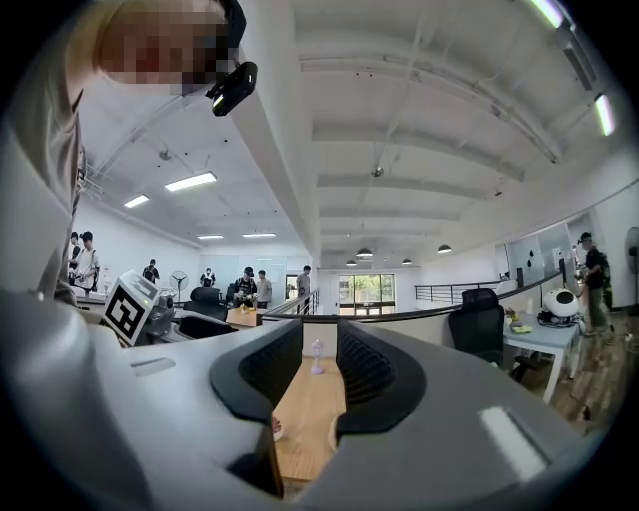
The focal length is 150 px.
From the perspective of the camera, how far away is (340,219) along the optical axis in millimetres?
5422

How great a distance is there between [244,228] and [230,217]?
2.710 ft

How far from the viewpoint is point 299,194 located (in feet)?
5.856

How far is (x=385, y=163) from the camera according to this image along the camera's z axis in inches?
113.79

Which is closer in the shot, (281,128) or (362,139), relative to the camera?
(281,128)

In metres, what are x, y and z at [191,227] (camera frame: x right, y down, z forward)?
(-5.373, -1.005, 5.241)

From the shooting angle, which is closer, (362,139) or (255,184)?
(362,139)

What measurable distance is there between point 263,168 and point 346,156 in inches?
93.64

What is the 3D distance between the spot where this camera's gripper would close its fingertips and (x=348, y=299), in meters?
7.070

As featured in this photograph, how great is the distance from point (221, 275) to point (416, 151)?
7.447 m

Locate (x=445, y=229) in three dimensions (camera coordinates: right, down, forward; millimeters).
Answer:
(5534, -944, 5371)

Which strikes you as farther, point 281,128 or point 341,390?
point 281,128

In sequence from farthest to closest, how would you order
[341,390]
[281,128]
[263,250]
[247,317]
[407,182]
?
[263,250]
[407,182]
[247,317]
[281,128]
[341,390]

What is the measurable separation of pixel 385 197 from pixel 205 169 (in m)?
4.948

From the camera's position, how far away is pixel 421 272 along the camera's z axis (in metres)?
6.561

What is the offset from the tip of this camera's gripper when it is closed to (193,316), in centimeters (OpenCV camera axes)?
(-21.9, 6.6, 10.7)

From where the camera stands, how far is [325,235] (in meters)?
6.496

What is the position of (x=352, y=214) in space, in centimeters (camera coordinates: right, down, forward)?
(118.6, -125.7, 500.4)

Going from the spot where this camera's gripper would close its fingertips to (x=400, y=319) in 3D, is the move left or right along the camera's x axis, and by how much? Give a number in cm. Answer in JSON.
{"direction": "right", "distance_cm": 60.8}

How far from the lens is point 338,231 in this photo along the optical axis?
6275mm

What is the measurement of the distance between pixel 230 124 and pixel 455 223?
7.793 metres

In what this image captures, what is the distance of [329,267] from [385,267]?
2.628m

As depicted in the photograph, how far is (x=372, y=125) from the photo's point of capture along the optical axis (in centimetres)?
200.7

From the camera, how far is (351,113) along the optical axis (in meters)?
1.828

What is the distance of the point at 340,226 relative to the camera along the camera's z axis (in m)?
6.008

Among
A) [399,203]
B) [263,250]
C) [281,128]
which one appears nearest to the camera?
[281,128]

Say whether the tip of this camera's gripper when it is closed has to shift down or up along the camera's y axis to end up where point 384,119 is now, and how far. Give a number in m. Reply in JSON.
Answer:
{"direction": "up", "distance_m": 2.176}
